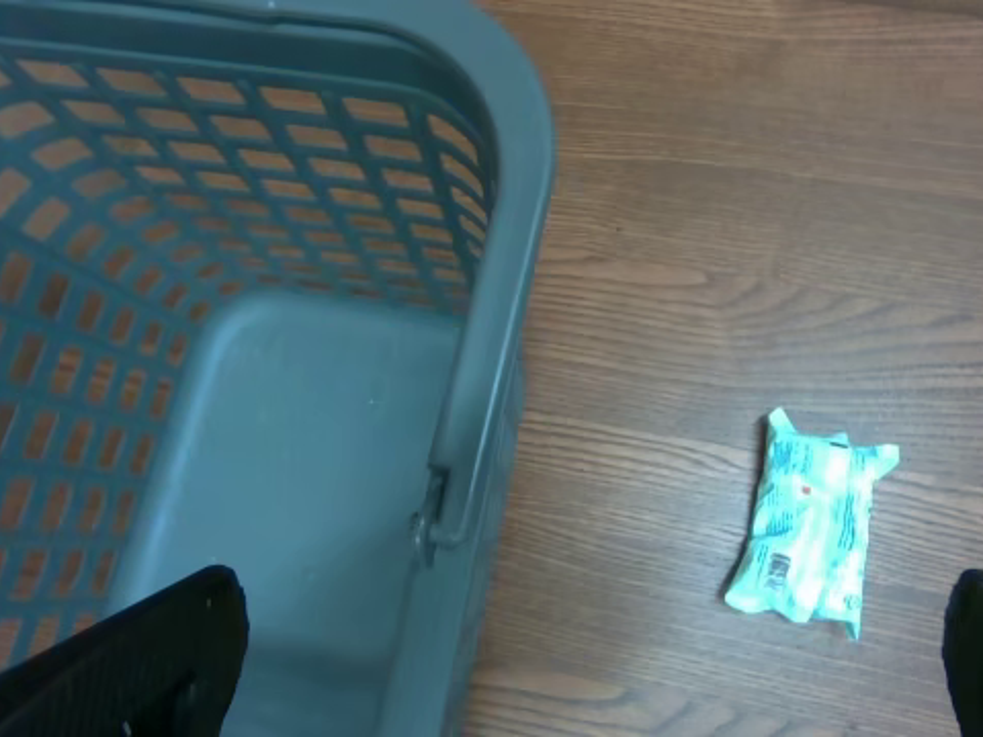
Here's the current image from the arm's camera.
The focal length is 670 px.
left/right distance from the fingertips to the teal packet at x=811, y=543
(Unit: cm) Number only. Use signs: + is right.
13.7
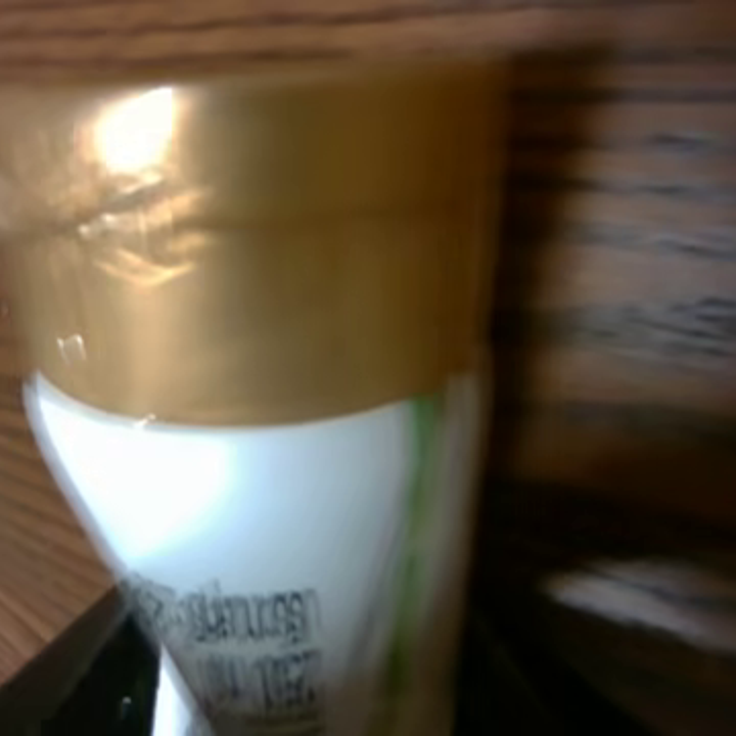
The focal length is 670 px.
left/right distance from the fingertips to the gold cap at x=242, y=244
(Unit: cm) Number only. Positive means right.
-0.5
